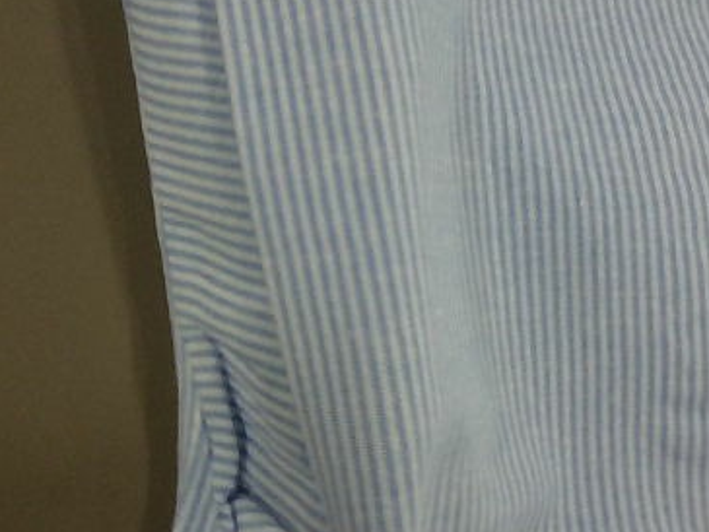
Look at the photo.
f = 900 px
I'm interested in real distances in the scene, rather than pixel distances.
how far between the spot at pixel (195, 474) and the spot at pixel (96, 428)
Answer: 1.9 cm
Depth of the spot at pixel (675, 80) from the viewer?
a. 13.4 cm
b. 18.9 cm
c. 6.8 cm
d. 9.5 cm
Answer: b
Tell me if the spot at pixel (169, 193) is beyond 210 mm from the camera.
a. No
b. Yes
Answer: a
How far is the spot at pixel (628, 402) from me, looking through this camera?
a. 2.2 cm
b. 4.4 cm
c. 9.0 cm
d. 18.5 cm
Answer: d
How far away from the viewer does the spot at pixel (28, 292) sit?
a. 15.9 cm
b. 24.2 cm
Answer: a
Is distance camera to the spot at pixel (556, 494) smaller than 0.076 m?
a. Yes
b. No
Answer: b
